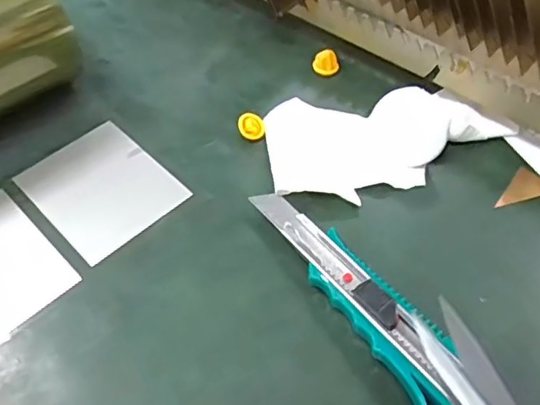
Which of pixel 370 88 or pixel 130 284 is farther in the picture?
pixel 370 88

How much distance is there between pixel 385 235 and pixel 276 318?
9.1cm

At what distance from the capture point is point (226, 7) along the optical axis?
0.512m

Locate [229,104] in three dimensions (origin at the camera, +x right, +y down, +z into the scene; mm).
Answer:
(-30, -75, 436)

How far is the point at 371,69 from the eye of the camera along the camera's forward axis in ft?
1.507

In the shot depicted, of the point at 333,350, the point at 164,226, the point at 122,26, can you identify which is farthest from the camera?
the point at 122,26

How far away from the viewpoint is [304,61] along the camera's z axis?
46.3 centimetres

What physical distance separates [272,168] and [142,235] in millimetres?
97

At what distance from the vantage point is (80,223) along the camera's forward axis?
377 mm

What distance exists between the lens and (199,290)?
0.337 metres

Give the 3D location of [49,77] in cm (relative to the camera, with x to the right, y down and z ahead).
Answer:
(-17.0, -9.7, 45.1)

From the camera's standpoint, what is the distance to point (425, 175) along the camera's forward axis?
38.8cm

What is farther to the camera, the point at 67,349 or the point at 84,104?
the point at 84,104

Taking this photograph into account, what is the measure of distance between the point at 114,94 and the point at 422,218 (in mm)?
250

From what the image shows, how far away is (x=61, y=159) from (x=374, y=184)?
0.727ft

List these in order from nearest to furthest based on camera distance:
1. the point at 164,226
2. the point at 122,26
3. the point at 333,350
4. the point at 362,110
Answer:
the point at 333,350
the point at 164,226
the point at 362,110
the point at 122,26

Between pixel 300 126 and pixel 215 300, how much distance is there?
0.148m

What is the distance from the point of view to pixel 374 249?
35.5 cm

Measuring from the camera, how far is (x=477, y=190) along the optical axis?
38.2cm

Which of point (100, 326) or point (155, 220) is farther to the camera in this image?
point (155, 220)

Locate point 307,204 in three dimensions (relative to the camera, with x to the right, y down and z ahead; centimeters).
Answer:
(2.5, 0.1, 37.0)

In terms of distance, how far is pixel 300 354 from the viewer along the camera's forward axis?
314 millimetres

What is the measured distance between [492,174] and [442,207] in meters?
0.049
